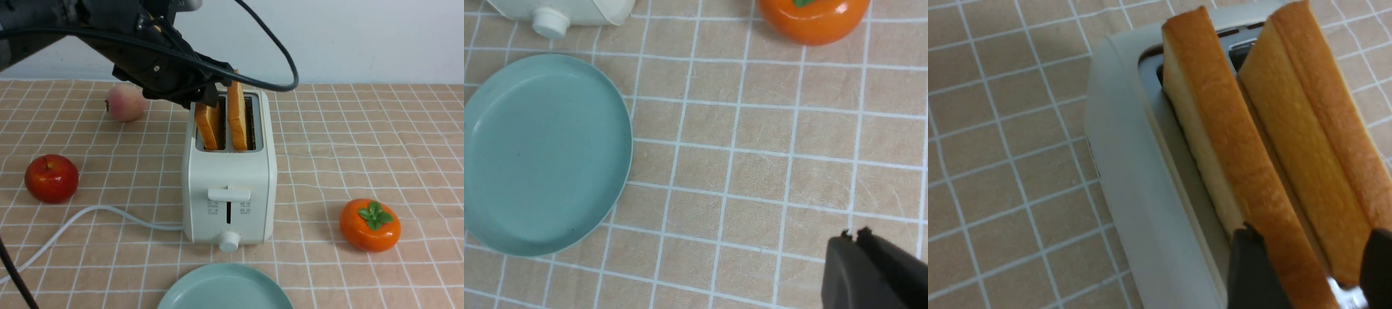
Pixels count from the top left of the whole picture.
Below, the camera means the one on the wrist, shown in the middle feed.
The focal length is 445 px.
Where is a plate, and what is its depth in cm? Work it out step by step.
Location: (537, 154)
Edges: (477, 239), (601, 73)
Span in the image = √((601 - 477)² + (239 - 73)²) = 207 px
Physical span ≈ 18.9 cm
Depth = focal length × physical span / span in the image = 445 × 18.9 / 207 = 40.6 cm
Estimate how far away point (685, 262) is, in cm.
36.9
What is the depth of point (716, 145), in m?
0.384
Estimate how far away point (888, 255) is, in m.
0.097
